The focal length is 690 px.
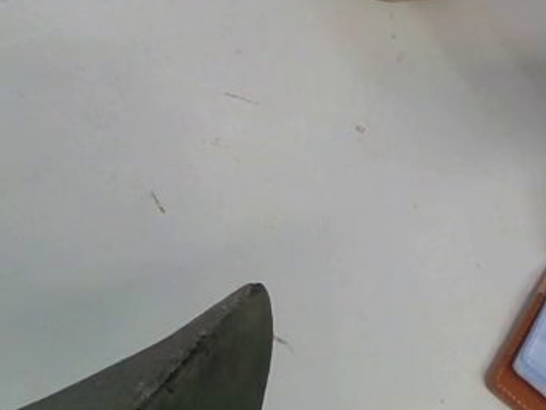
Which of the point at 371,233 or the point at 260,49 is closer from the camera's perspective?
the point at 371,233

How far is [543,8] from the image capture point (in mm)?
430

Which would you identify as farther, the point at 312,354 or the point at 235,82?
the point at 235,82

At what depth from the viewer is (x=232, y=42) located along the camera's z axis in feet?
1.117

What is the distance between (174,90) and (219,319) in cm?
20.8

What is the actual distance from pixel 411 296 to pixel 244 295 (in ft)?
0.567

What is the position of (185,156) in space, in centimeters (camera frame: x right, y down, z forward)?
(-3.5, -2.0, 30.3)

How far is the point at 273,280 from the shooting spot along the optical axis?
286mm

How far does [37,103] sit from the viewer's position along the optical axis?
29.8cm

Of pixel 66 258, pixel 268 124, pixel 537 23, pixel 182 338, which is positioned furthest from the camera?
pixel 537 23

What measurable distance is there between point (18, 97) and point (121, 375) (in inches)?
8.67

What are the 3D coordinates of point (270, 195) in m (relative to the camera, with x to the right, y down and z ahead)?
(0.000, -0.004, 0.305)

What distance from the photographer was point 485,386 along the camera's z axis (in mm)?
286

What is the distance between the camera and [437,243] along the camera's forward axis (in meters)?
0.315

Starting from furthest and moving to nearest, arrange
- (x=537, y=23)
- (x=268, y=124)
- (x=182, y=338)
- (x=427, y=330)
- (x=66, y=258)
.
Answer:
(x=537, y=23)
(x=268, y=124)
(x=427, y=330)
(x=66, y=258)
(x=182, y=338)

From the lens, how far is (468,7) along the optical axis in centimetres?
40.7

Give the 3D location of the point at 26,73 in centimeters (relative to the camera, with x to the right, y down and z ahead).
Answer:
(-9.6, -5.2, 30.4)

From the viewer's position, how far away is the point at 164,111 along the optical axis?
312 millimetres

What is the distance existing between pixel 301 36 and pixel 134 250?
0.145 metres

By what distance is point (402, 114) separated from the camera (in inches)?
13.73

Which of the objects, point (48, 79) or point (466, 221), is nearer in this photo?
point (48, 79)

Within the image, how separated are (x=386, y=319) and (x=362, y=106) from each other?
0.112 metres
